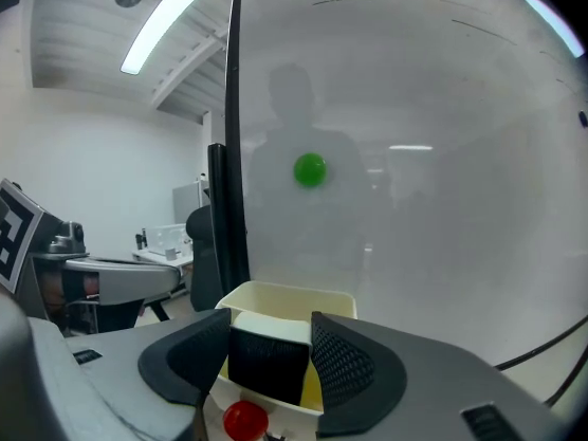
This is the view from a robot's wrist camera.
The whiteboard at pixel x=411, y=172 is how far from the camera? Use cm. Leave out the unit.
11.1

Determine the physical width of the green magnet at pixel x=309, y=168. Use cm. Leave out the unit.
3.3

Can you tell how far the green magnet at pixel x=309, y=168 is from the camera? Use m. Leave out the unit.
0.140

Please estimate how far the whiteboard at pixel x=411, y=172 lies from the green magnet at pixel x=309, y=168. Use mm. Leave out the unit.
94

